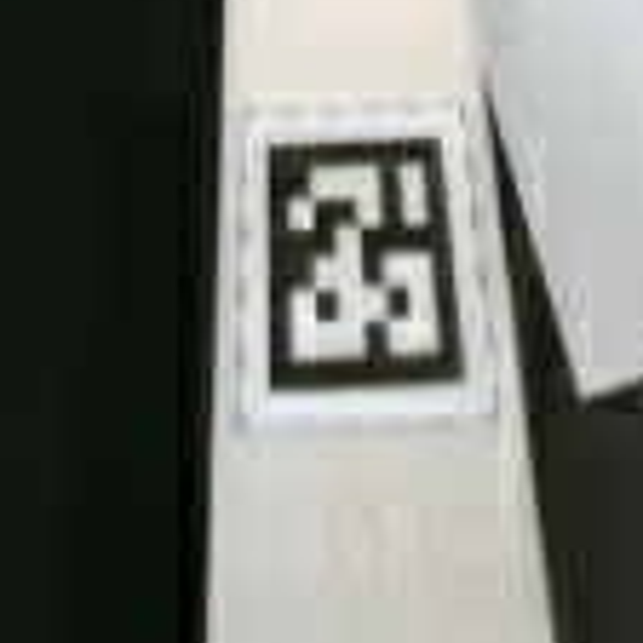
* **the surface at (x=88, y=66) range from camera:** 15.2 cm.
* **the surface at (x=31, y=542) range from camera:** 11.9 cm.
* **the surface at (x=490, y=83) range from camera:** 15.1 cm.
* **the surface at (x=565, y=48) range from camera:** 15.5 cm.
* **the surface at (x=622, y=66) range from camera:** 15.4 cm.
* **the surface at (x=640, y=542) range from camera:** 12.0 cm.
